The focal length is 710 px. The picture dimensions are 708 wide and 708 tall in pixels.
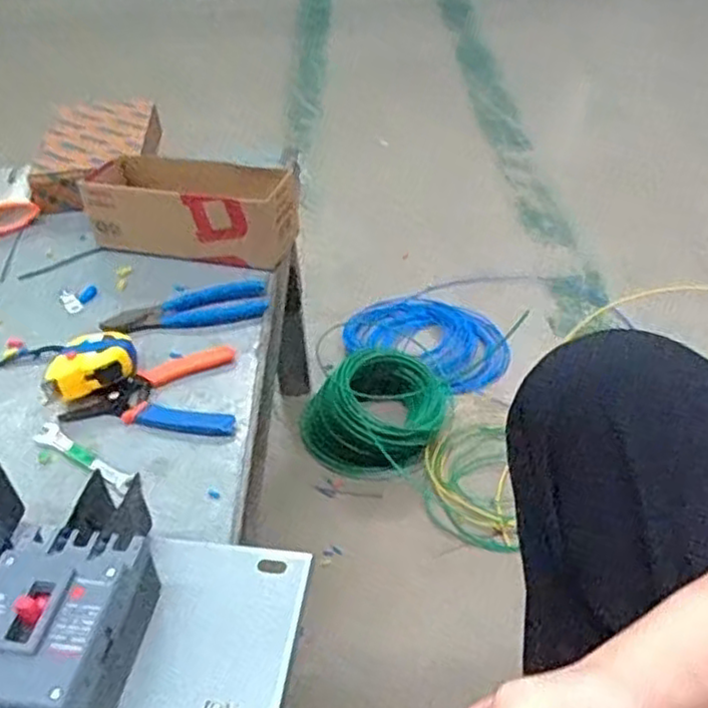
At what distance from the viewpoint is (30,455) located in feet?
1.912

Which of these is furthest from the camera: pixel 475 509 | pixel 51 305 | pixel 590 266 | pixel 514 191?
pixel 514 191

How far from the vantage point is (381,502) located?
1.060m

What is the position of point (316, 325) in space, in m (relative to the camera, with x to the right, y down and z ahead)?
(-0.073, -0.055, 1.378)

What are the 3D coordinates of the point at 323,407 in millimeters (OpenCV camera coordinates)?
(-48, 85, 1123)

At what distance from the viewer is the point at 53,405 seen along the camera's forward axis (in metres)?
0.621

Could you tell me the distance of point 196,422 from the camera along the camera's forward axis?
589 mm

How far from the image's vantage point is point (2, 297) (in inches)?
30.30

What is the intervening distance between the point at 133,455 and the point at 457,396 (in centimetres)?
72.3

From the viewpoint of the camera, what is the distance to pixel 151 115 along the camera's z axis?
103.2 centimetres

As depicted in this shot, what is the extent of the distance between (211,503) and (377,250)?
51.47 inches

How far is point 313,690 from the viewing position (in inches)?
33.46

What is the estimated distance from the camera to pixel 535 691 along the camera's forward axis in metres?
0.291

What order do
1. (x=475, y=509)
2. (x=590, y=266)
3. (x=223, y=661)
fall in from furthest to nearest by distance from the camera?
(x=590, y=266) > (x=475, y=509) > (x=223, y=661)

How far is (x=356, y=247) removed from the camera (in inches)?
70.03

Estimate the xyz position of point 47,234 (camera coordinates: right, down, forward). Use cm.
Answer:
(-37.7, -14.7, 87.6)

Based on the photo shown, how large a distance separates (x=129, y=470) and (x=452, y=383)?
0.752 m

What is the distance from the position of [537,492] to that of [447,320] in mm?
939

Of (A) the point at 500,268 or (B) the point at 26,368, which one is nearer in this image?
(B) the point at 26,368

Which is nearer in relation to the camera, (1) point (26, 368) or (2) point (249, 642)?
(2) point (249, 642)

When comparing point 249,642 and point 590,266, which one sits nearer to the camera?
point 249,642

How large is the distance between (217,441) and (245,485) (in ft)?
0.176

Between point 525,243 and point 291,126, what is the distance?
96.5 centimetres
